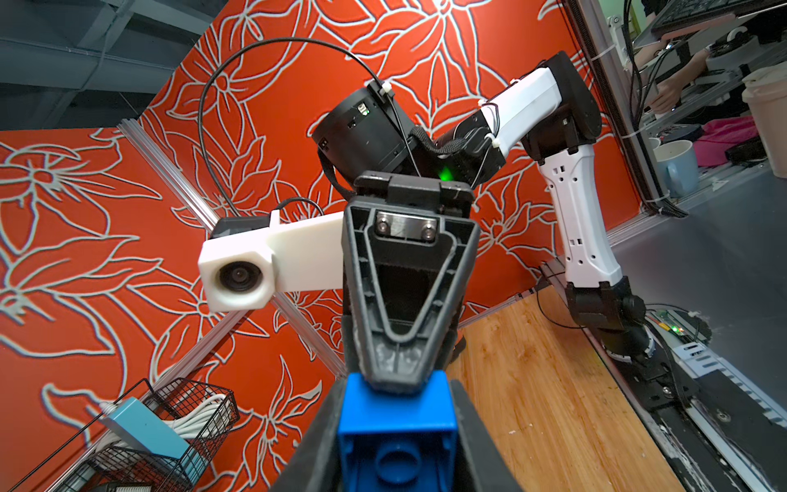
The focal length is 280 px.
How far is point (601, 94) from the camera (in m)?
0.597
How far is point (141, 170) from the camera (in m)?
0.745
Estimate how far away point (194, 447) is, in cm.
43.7
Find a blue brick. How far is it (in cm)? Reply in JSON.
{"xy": [396, 422], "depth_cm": 6.5}
